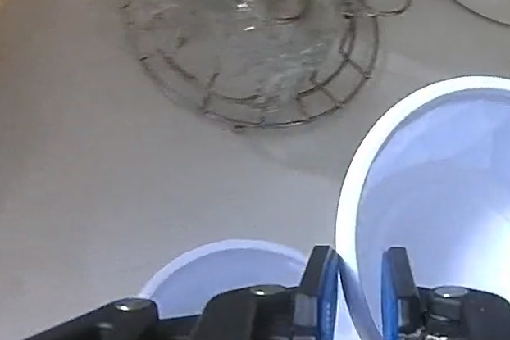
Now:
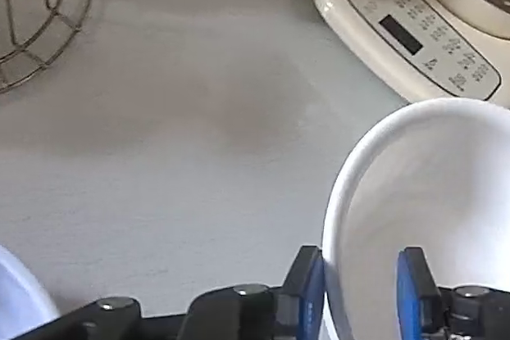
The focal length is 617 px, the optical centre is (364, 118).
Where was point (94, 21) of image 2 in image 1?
[378, 70]
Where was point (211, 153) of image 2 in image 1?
hidden
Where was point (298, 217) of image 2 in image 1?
out of view
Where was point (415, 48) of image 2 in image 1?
out of view
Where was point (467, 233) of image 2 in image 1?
out of view
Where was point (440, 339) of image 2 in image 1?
on the gripper
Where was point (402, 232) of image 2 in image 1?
out of view
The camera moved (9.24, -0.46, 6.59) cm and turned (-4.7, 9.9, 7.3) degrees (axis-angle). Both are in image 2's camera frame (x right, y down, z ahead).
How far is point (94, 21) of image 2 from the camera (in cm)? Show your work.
Match in image 1: (378, 70)
Lens distortion: too large to triangulate
Depth by eye ≈ 33.8 cm
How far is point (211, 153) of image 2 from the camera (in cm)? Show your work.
Match in image 1: hidden, so can't triangulate
Depth by eye ≈ 33.4 cm
